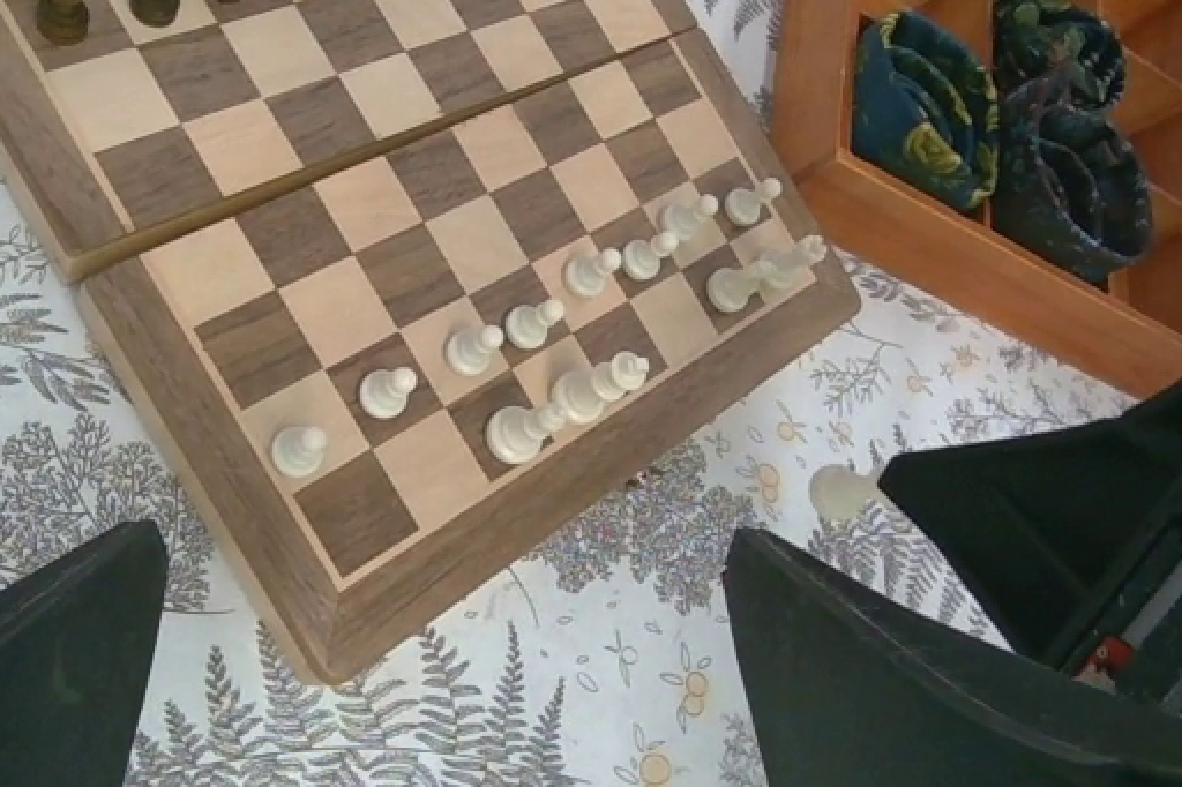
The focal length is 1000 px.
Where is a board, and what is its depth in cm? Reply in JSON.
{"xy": [319, 289], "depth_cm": 32.6}
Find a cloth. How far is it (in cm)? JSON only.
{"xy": [945, 79], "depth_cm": 45.8}
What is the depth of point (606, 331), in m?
0.371
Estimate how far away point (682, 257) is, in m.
0.396
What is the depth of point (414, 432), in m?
0.327
